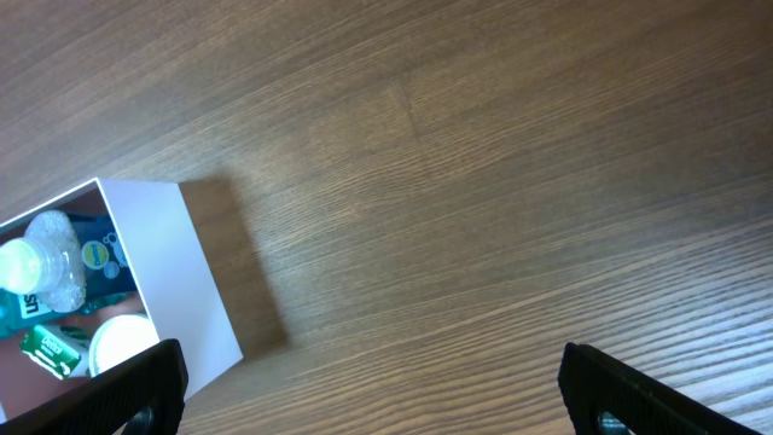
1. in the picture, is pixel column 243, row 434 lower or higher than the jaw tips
lower
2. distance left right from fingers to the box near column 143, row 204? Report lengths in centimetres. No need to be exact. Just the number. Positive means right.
-21
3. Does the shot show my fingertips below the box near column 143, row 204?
yes
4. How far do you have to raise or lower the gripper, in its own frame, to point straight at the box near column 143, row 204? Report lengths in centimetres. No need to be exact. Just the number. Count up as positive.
-6
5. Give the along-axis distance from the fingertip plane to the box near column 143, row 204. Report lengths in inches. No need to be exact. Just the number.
9
